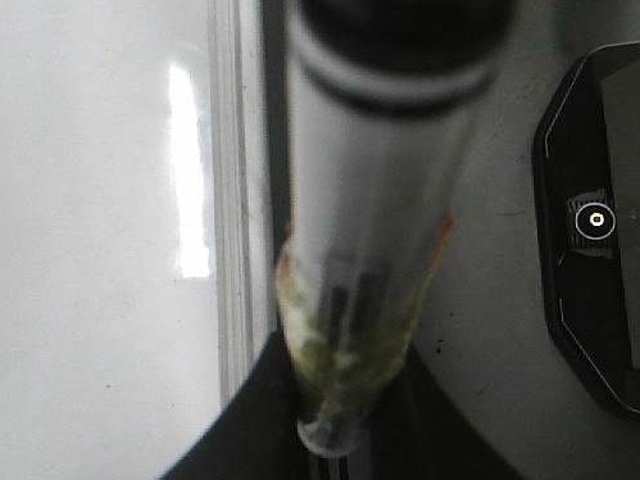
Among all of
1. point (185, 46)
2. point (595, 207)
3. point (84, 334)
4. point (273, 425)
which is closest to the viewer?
point (273, 425)

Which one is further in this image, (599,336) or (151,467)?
(599,336)

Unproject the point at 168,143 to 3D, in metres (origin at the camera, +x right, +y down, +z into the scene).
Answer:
(-0.053, -0.034, 0.221)

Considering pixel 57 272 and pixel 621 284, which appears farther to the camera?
pixel 621 284

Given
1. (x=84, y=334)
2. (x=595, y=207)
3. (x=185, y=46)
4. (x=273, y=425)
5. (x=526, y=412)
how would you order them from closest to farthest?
(x=273, y=425), (x=84, y=334), (x=185, y=46), (x=595, y=207), (x=526, y=412)

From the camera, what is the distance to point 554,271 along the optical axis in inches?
35.60

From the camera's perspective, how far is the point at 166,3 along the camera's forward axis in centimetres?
22.8

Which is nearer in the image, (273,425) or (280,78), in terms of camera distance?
(273,425)

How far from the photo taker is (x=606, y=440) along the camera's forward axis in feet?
3.097

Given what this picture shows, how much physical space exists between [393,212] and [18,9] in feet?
0.670

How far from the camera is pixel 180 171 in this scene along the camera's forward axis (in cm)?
22.1

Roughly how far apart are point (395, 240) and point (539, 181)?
0.928 metres

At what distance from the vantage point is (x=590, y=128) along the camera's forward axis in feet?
2.893

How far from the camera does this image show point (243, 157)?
22.9 centimetres

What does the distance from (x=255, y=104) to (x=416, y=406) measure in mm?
163

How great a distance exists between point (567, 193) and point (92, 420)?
81.4cm

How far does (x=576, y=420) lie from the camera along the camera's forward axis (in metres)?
0.956

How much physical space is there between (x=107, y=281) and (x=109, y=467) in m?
0.057

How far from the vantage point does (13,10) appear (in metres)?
0.215

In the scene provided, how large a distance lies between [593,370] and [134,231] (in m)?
0.812

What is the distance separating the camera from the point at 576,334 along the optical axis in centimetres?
89.1

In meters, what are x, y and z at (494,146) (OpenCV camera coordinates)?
(0.257, -0.137, 0.919)

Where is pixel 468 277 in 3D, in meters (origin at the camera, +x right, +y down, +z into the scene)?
(0.220, 0.056, 0.933)
